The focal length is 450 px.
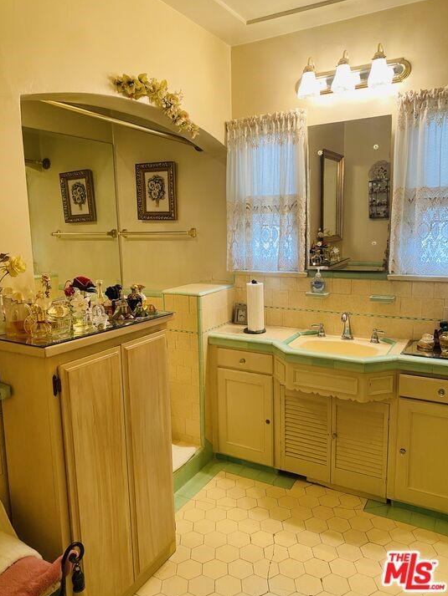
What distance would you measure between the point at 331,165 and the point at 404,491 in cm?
197

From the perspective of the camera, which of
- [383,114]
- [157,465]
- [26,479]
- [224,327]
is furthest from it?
[224,327]

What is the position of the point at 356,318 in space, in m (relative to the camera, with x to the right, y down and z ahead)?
(0.85, 0.14, 2.87)

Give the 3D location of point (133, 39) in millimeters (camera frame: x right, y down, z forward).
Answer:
(-450, -1287, 2217)

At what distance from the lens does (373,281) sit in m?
2.78

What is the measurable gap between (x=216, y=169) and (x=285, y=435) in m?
1.90

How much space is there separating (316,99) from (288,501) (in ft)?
8.12

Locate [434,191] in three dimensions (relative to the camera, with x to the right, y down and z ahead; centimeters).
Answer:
(117, -59, 248)

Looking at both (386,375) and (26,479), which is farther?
(386,375)

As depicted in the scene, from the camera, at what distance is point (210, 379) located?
299cm

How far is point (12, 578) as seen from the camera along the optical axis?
51.9 inches

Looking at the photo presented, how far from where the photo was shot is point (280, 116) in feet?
9.42

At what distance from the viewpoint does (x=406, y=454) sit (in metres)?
2.40

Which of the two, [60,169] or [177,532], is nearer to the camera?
[177,532]

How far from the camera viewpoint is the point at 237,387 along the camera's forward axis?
2888mm

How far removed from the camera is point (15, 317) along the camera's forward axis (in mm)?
1623

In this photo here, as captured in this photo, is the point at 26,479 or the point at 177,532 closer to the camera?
the point at 26,479

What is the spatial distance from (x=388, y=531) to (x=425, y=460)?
16.5 inches

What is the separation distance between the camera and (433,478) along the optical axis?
2.36 m

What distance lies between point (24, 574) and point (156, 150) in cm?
282

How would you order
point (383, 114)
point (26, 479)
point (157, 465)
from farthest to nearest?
point (383, 114), point (157, 465), point (26, 479)

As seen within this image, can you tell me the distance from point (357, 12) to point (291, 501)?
2.88 metres

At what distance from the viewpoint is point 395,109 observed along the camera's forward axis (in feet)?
8.54
